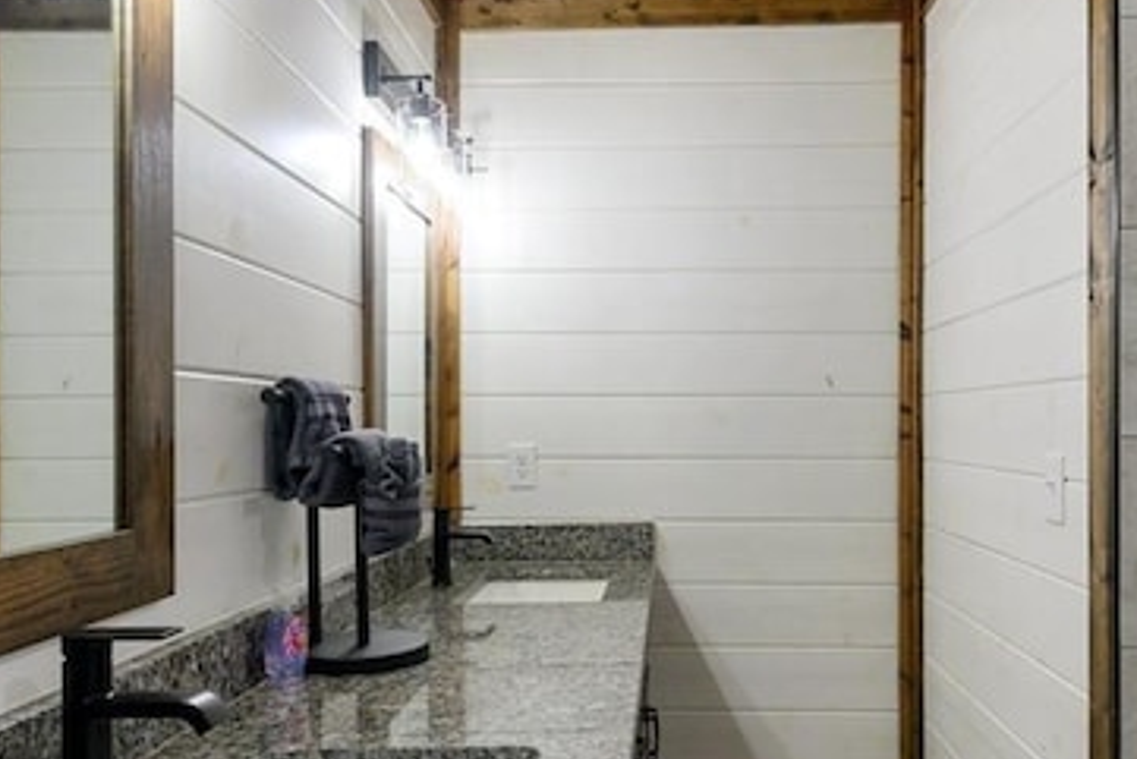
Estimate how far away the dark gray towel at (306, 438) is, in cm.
165.1
